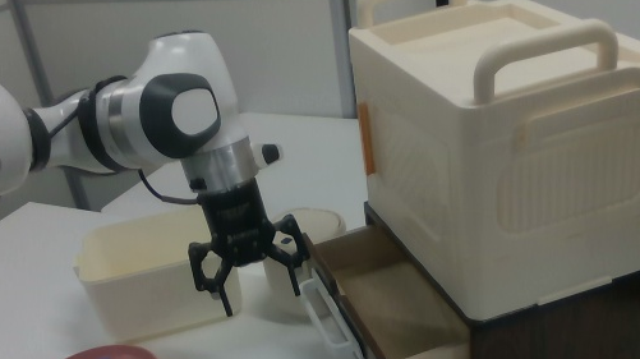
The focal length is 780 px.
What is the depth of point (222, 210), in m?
0.932
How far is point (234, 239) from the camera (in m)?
0.971
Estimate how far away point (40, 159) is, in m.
0.808
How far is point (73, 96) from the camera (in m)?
0.867
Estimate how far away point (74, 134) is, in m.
0.846
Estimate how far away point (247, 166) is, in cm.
92.6
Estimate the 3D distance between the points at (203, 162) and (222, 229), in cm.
8.5
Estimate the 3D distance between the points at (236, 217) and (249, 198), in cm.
2.8
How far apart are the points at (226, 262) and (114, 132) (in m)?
0.225
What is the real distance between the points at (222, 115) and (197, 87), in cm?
6.6
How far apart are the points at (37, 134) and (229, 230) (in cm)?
24.3
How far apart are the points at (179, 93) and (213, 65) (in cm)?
8.9
